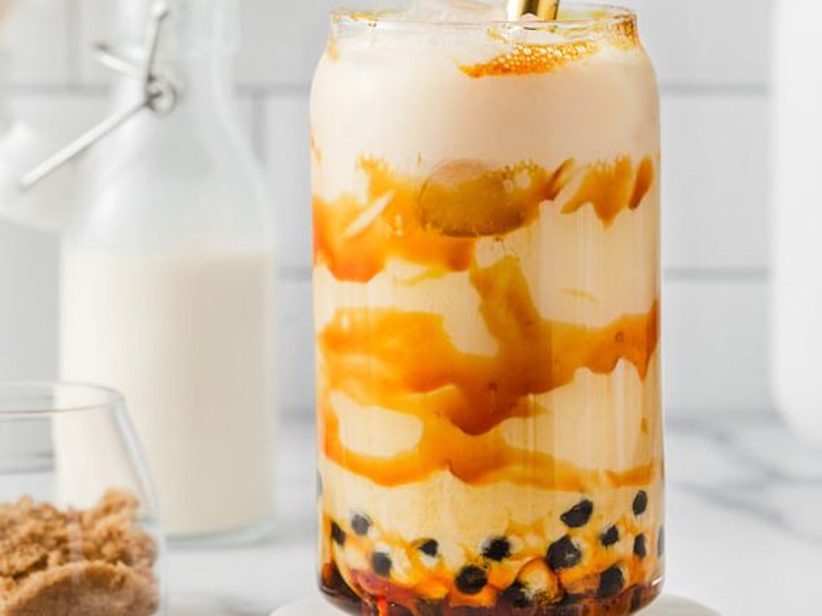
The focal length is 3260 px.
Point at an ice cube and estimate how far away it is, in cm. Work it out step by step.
Location: (448, 6)
Opposite edges: (410, 3), (501, 13)
Size in the image = sqrt((501 - 410)**2 + (13 - 3)**2) = 92 px
Real size ~ 2.0 cm
Distance = focal length * real size / size in the image = 3260 * 2.0 / 92 = 70.9 cm
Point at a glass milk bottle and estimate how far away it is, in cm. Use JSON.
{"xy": [181, 244], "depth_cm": 85.3}
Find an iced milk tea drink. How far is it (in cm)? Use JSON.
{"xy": [487, 324], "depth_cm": 69.6}
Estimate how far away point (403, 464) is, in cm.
70.5
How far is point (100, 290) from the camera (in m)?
0.857
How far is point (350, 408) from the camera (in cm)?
71.6
